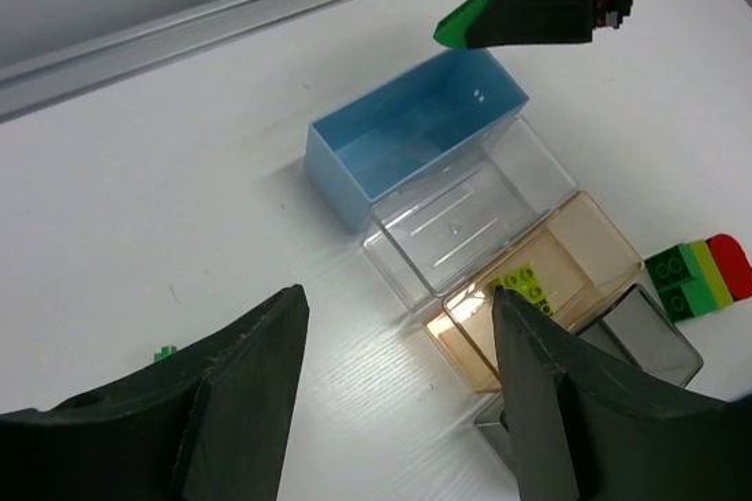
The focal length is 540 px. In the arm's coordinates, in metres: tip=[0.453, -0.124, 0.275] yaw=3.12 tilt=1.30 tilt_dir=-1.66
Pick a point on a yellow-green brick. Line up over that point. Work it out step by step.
Yellow-green brick: pixel (713, 277)
Going straight down, the gripper lands at: (327, 407)
Offset right in the picture ≈ 0.334 m
Offset up in the picture ≈ 0.113 m
Picture right, in the arm's axes = (cos(yaw), sin(yaw)) = (cos(3.12), sin(3.12)) = (-1.000, 0.022)
Picture up, in the arm's axes = (-sin(yaw), cos(yaw)) = (-0.022, -1.000)
Move = offset right × picture right + offset up × picture up = 0.334 × (-1.000, 0.022) + 0.113 × (-0.022, -1.000) = (-0.336, -0.106) m
Target = tip + move = (0.453, -0.124) + (-0.336, -0.106) = (0.117, -0.230) m
Length of the move = √((-0.336)² + (-0.106)²) = 0.352 m
Lined up before moving (within 0.02 m)? 0.352 ≥ 0.02, so no
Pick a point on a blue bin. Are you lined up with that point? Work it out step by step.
Blue bin: pixel (419, 119)
Going straight down, the gripper lands at: (327, 407)
Offset right in the picture ≈ 0.067 m
Offset up in the picture ≈ 0.249 m
Picture right, in the arm's axes = (cos(yaw), sin(yaw)) = (cos(3.12), sin(3.12)) = (-1.000, 0.022)
Picture up, in the arm's axes = (-sin(yaw), cos(yaw)) = (-0.022, -1.000)
Move = offset right × picture right + offset up × picture up = 0.067 × (-1.000, 0.022) + 0.249 × (-0.022, -1.000) = (-0.072, -0.248) m
Target = tip + move = (0.453, -0.124) + (-0.072, -0.248) = (0.381, -0.372) m
Length of the move = √((-0.072)² + (-0.248)²) = 0.258 m
Lined up (within 0.02 m)? 0.258 ≥ 0.02, so no
